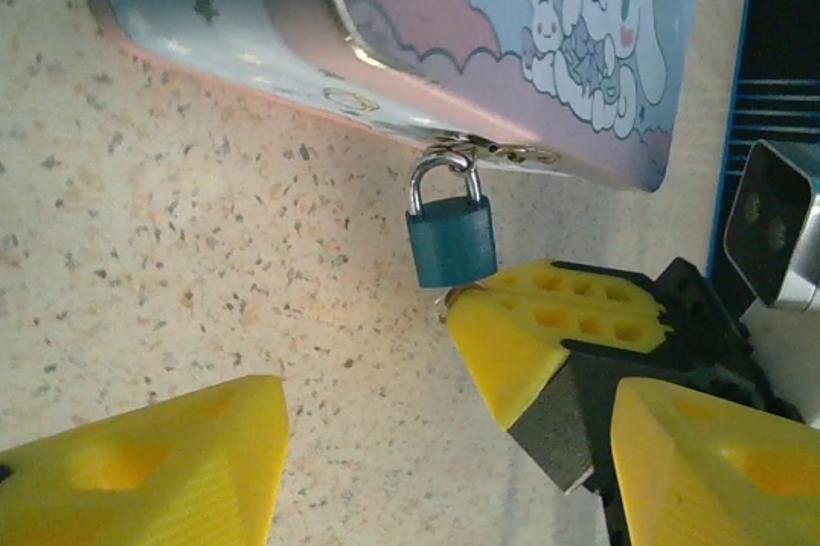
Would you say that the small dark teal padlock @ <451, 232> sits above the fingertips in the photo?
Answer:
Yes
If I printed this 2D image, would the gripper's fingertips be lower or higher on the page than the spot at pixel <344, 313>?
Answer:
Lower
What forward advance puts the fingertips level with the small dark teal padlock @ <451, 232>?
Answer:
About 7.9 cm
